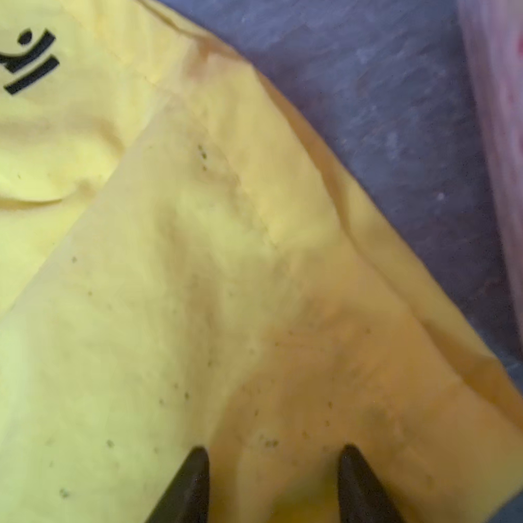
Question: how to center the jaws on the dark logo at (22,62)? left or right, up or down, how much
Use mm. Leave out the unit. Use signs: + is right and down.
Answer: [-106, -94]

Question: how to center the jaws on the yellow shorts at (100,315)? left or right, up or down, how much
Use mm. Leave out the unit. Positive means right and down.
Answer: [-49, -29]

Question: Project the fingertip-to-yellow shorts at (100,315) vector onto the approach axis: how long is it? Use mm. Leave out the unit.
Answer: 25

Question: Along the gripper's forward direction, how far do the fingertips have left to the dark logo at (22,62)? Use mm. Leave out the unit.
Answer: 114

